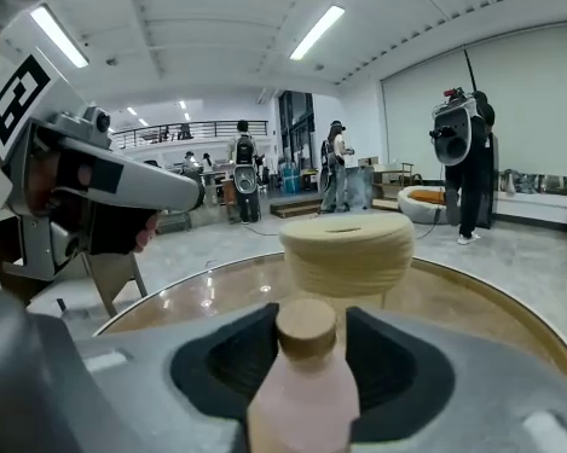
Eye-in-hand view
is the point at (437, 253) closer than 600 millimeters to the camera no
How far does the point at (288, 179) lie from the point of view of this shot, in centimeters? 603 centimeters from the camera.
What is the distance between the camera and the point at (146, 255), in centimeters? It's about 208 centimeters away.
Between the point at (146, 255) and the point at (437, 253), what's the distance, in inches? My estimate is 124 inches.
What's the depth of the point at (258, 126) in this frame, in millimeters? Close to 9168 millimeters.
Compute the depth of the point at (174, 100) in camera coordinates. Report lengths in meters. The camera is 7.29 meters from the point at (174, 100).
